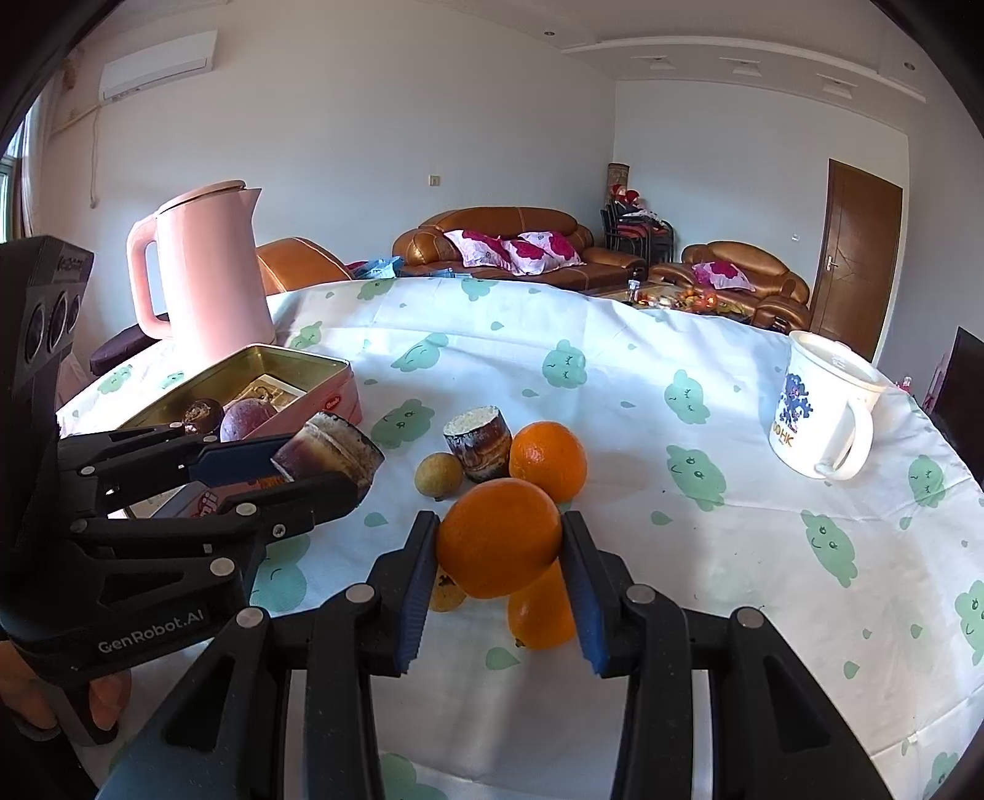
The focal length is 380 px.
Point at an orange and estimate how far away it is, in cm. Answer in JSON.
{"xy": [500, 534], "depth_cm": 10.1}
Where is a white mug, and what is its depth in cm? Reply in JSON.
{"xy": [821, 431], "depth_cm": 20.7}
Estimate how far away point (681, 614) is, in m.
0.068
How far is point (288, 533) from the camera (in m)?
0.109
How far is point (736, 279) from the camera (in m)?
2.576
